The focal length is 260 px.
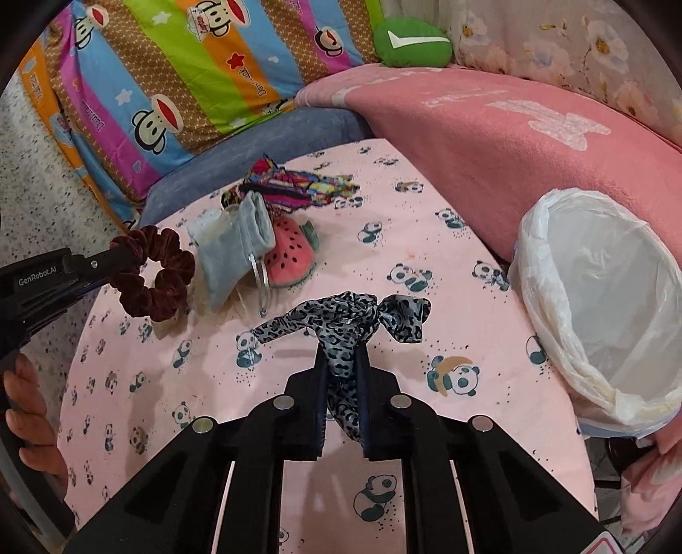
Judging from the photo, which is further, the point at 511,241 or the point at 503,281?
the point at 511,241

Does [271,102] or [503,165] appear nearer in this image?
[503,165]

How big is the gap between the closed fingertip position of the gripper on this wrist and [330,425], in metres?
0.061

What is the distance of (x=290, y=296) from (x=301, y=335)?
45mm

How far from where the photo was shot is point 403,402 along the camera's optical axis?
7.6 cm

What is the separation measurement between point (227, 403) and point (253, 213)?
0.154m

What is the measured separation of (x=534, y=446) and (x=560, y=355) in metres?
0.061

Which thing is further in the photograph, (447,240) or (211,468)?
(447,240)

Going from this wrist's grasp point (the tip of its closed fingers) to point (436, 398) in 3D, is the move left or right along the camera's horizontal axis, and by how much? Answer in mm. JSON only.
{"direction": "right", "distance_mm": 58}

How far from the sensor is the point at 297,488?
0.432ft

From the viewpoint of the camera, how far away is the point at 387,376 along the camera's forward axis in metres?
0.092

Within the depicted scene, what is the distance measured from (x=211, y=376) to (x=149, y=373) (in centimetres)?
9.9

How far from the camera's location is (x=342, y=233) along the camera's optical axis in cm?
27.2

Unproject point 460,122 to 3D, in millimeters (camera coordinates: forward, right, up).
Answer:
(355, 201, 280)

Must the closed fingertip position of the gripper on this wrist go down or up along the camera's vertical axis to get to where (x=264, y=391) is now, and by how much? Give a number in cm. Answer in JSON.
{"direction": "down", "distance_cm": 4.2}

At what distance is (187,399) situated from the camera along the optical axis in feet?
0.628

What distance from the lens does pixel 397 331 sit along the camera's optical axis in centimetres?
12.7

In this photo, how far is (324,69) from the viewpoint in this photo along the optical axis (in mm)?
818

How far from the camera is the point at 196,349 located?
0.225m

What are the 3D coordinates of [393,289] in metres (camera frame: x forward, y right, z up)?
(0.211, 0.041, -0.002)

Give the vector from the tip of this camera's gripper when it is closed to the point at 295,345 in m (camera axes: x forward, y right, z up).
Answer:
(0.072, -0.038, -0.010)

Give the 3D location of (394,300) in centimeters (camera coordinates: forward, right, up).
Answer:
(12.8, 2.5, -0.7)

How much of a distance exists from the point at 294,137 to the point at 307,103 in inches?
13.80

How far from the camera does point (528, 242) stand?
0.178m

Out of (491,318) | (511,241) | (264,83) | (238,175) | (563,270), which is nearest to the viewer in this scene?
(491,318)

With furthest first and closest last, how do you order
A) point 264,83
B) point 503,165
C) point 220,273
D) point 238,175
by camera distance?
1. point 264,83
2. point 238,175
3. point 503,165
4. point 220,273

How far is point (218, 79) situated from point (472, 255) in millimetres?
988
